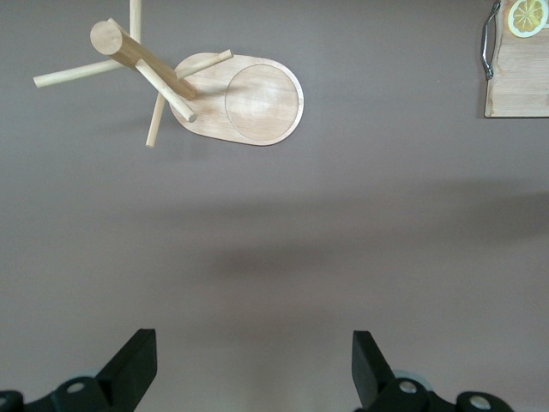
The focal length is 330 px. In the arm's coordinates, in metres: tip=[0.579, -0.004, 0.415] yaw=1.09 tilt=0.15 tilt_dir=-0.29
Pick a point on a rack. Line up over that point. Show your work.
Rack: at (258, 103)
Spot straight below the gripper: (263, 189)
Offset right in the image ~ -0.005 m
Offset up in the image ~ 0.141 m
Image right, in the arm's axes = (cos(yaw), sin(yaw)) = (cos(1.09), sin(1.09)) = (0.462, 0.887)
Image up, in the arm's axes = (-sin(yaw), cos(yaw)) = (-0.887, 0.462)
Move = offset right * image right + offset up * image up = -0.005 * (0.462, 0.887) + 0.141 * (-0.887, 0.462) = (-0.127, 0.061) m
New position = tip + move = (0.579, -0.004) + (-0.127, 0.061) = (0.452, 0.057) m
Distance to move = sqrt((-0.127)**2 + 0.061**2) = 0.141 m
Lined up to begin with (within 0.02 m)? 0.141 >= 0.02, so no
